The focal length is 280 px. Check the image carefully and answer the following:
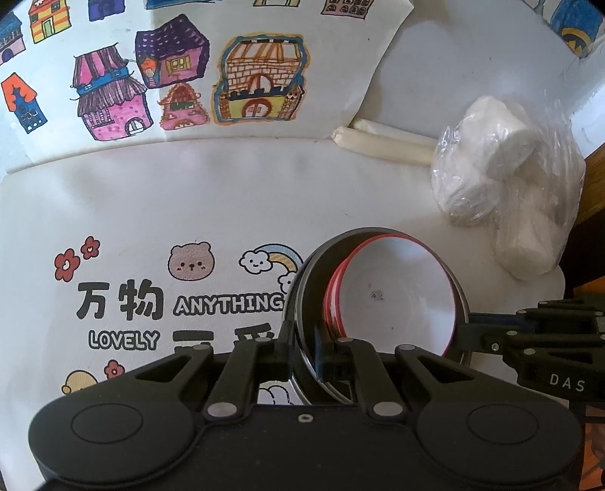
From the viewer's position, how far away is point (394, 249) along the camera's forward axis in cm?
17.8

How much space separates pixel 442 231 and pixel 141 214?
12.25 inches

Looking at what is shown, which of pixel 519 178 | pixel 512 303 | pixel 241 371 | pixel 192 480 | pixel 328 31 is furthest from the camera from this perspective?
pixel 512 303

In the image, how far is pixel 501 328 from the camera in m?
0.144

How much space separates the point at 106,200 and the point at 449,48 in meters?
0.365

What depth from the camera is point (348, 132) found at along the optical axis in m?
0.280

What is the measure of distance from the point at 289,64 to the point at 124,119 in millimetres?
172

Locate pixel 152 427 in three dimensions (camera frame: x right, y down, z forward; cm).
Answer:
(-3.4, 3.8, 4.8)

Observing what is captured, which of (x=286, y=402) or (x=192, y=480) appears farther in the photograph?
(x=286, y=402)

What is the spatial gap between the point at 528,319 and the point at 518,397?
0.441ft

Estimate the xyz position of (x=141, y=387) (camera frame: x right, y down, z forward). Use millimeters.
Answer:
(-45, 35, 62)

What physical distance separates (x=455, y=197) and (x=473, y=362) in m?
0.174

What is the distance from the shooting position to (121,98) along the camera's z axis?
191mm

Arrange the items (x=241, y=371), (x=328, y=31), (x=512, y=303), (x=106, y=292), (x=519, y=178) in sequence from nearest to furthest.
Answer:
(x=241, y=371)
(x=328, y=31)
(x=106, y=292)
(x=519, y=178)
(x=512, y=303)

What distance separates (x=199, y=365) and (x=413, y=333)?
146 millimetres

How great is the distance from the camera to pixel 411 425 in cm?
5.4

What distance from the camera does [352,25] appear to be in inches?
6.72

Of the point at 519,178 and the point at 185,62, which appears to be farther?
the point at 519,178

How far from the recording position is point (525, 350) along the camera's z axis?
114mm

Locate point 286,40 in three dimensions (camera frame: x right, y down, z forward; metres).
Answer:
(-0.015, -0.180, 0.181)

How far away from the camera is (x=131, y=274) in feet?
0.686

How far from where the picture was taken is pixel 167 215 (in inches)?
9.18

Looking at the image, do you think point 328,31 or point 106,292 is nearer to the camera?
point 328,31
